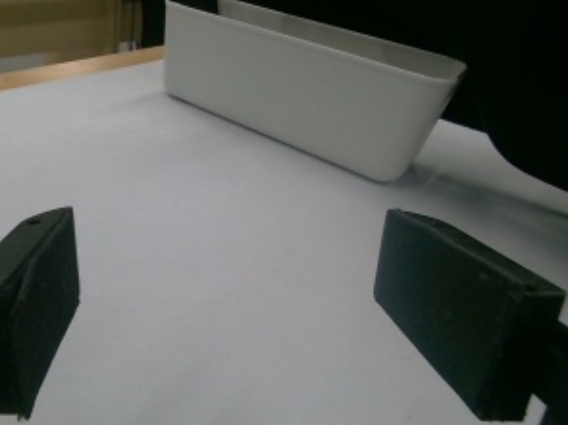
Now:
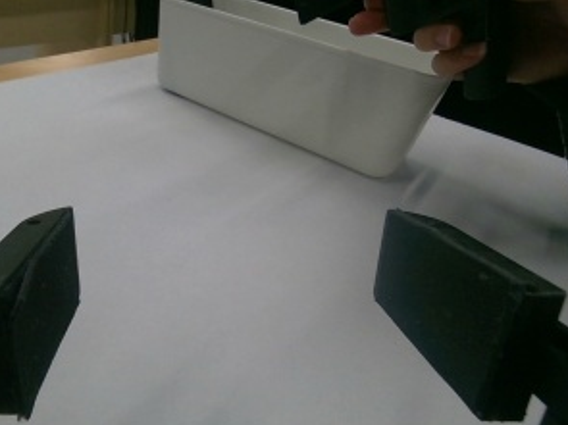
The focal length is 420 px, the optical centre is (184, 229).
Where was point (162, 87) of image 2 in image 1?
[168, 93]
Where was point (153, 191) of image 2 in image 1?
[159, 196]
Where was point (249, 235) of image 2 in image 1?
[255, 240]
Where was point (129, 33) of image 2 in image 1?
[136, 41]
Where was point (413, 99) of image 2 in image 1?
[420, 104]
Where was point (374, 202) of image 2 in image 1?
[381, 206]
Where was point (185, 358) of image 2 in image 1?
[191, 363]
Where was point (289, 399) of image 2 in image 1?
[296, 405]
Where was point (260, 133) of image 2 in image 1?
[266, 139]
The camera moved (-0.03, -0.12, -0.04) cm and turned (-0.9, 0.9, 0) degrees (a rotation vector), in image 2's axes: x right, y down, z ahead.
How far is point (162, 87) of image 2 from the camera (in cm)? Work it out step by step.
Same point in image 1: (168, 93)
Lens distortion: small
Corrected for the turn = (168, 93) rotated by (0.9, -0.9, 0) degrees = (161, 86)
Shift in x = 161 - 162 = -1 px, too small to triangulate
Depth by eye ≈ 46.3 cm
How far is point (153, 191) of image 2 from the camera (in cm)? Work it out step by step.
Same point in image 1: (159, 196)
Lens distortion: small
Corrected for the turn = (159, 196) rotated by (0.9, -0.9, 0) degrees = (152, 189)
Shift in y = 189 - 191 = -2 px, too small to triangulate
Depth by eye ≈ 30.5 cm
